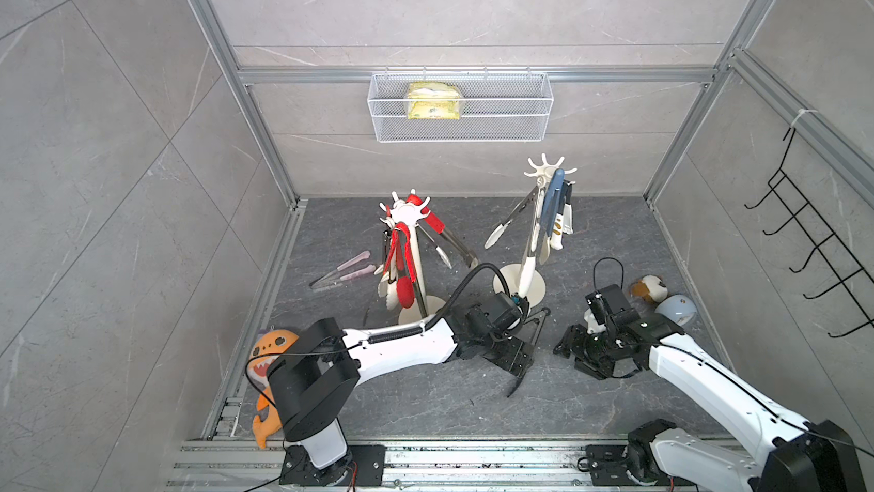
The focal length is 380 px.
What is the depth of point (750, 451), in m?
0.447
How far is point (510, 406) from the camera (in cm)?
82.6
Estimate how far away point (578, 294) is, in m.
1.008
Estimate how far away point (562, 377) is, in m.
0.869
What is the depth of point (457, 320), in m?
0.619
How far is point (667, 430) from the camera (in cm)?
65.4
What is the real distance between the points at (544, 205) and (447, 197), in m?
0.557
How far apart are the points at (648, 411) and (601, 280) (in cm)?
33.3
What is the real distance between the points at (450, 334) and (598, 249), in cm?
68.2
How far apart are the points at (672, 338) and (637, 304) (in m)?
0.447
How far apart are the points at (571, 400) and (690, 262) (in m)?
0.588
